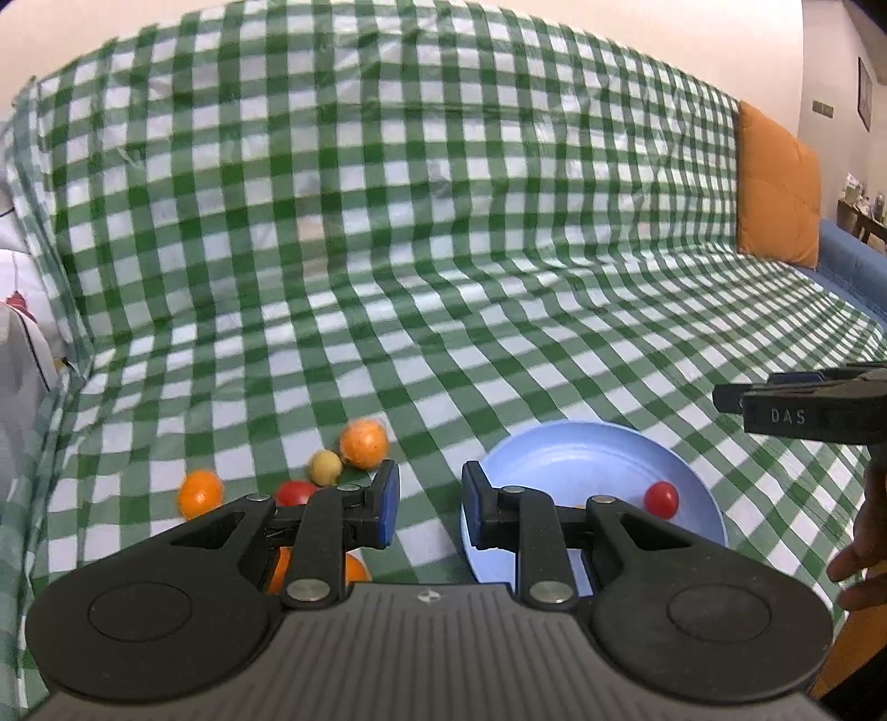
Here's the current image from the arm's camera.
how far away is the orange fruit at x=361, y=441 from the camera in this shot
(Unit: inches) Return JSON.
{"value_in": 12.2}
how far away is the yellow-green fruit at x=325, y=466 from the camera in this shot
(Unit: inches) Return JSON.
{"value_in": 11.9}
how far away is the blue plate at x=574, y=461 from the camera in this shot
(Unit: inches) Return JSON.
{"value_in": 12.6}
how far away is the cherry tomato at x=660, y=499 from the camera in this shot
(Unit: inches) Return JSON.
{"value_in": 10.4}
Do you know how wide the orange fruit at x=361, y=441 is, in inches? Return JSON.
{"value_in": 1.5}
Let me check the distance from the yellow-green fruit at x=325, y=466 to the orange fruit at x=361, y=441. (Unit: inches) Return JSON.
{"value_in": 1.4}
